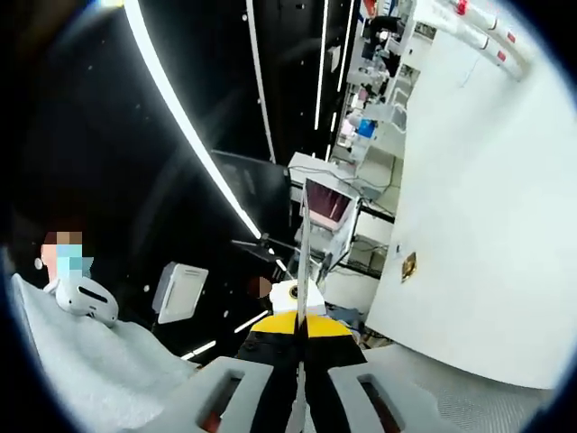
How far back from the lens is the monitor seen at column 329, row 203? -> Approximately 87.1 cm.
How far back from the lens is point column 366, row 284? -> Approximately 169.4 cm.
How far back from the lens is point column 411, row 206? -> Approximately 48.4 cm.
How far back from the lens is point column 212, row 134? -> Approximately 226.2 cm.
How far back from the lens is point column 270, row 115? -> Approximately 318.7 cm.
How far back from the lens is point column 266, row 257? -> Approximately 144.6 cm.
